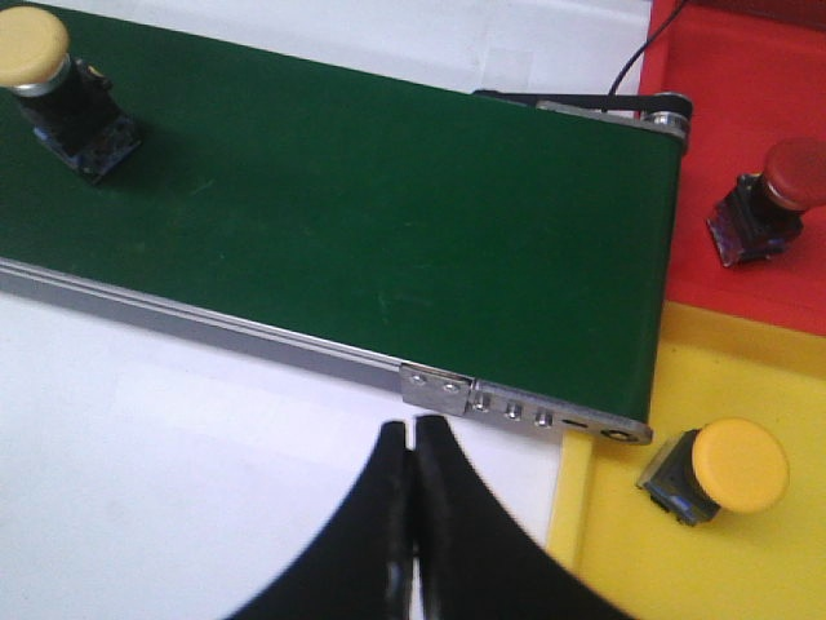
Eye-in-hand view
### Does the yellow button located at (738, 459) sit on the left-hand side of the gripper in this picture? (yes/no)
no

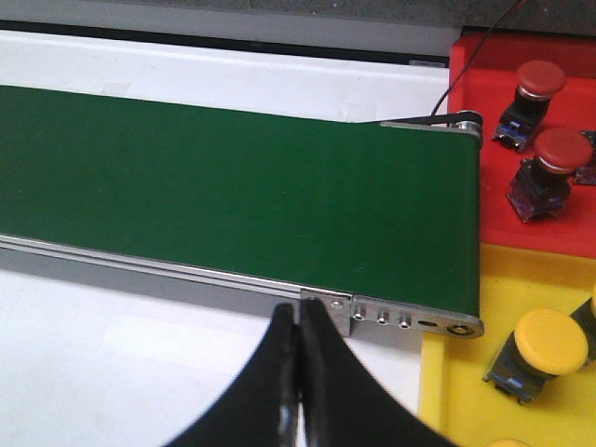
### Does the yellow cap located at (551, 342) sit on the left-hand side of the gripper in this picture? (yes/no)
no

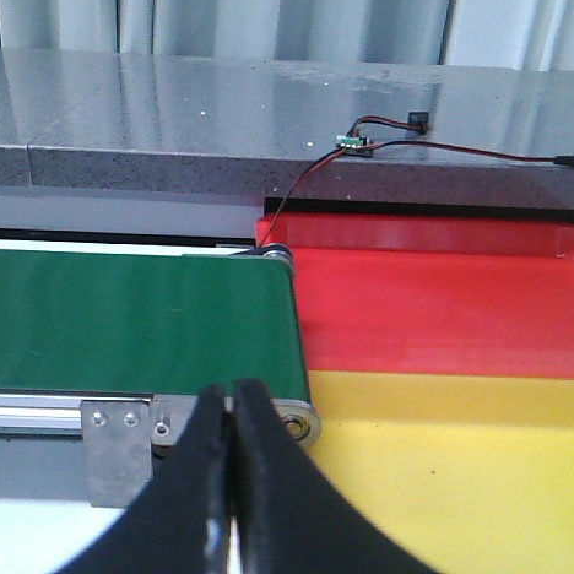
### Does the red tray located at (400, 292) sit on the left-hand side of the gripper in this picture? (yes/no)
no

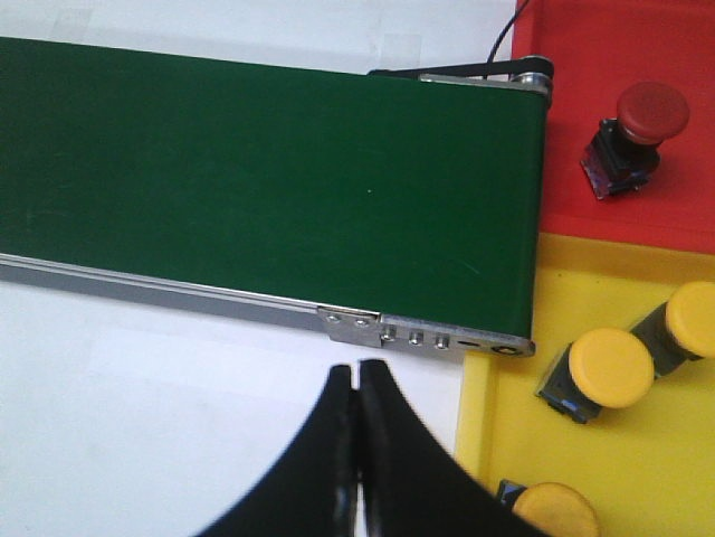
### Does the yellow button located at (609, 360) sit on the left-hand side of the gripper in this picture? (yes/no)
no

